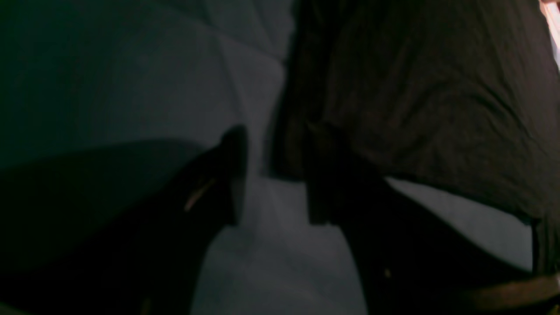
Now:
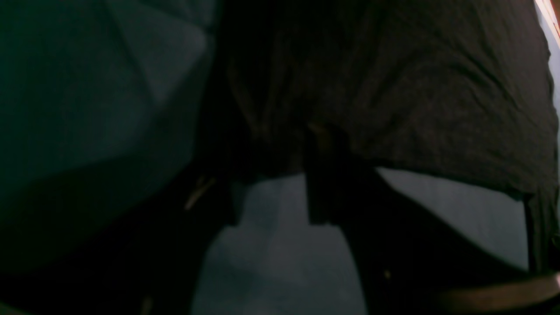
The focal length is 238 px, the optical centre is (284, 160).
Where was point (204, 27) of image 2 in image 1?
[281, 60]
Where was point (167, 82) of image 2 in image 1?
[254, 102]
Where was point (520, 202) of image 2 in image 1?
[529, 226]
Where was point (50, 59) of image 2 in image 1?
[181, 82]
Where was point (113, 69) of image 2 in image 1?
[219, 91]
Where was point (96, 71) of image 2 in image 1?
[209, 92]
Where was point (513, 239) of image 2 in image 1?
[522, 260]
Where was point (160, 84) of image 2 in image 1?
[249, 103]
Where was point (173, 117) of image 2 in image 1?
[256, 130]
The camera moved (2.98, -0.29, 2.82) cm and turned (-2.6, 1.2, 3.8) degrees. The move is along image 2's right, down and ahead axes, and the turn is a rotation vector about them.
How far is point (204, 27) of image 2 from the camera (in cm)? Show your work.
Same point in image 1: (281, 60)
Lens distortion: small
With the camera's turn undone = (281, 60) rotated by (2.6, -1.2, -3.8) degrees = (269, 48)
Disparity in x = 269 − 204 = 65 px
Pixels from centre = 269 − 284 = -15 px
Depth = (focal length × move right − pixels from centre × move ahead) ÷ disparity = (238 × 2.98 − (-15) × 2.82) ÷ 65 = (709.24 − (-42.3)) ÷ 65 = 751.54 ÷ 65 = 11.6 cm
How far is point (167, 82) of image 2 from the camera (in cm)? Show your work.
Same point in image 1: (254, 102)
Lens distortion: small
With the camera's turn undone = (254, 102) rotated by (2.6, -1.2, -3.8) degrees = (244, 93)
Disparity in x = 244 − 167 = 77 px
Pixels from centre = 244 − 284 = -40 px
Depth = (focal length × move right − pixels from centre × move ahead) ÷ disparity = (238 × 2.98 − (-40) × 2.82) ÷ 77 = (709.24 − (-112.8)) ÷ 77 = 822.04 ÷ 77 = 10.7 cm
